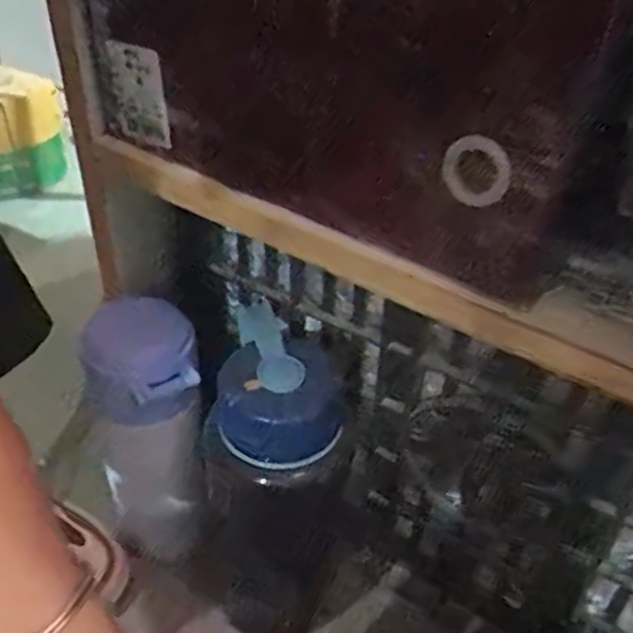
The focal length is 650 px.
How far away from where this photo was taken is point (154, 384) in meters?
0.392

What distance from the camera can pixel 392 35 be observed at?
267mm

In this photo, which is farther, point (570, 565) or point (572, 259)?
point (570, 565)

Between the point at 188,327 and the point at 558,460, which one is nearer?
the point at 558,460

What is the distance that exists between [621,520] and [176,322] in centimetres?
28.9

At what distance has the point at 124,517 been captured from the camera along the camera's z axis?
470mm

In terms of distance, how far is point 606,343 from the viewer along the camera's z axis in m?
0.251

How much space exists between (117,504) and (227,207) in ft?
0.825

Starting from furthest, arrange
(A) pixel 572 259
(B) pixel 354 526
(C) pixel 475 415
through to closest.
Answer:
1. (B) pixel 354 526
2. (C) pixel 475 415
3. (A) pixel 572 259

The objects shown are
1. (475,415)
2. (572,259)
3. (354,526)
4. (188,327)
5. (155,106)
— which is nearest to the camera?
(572,259)

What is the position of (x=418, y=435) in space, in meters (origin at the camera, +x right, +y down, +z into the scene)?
(0.066, 0.076, 0.420)

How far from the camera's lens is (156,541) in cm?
47.7

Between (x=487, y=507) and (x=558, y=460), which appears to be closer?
(x=558, y=460)

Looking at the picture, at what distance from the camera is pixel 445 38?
23.7cm

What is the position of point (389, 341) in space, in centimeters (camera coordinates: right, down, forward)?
(4.3, 1.5, 38.7)

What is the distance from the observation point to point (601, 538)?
381 mm

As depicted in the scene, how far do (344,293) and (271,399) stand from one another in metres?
0.083

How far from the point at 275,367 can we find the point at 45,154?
760mm

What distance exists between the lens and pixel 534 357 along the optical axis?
26.8 cm

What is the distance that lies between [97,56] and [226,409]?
7.82 inches

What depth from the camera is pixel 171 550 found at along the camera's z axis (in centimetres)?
49.6

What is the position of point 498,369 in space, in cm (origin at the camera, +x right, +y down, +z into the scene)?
(9.8, 2.8, 35.2)

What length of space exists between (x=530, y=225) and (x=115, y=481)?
33.5 cm
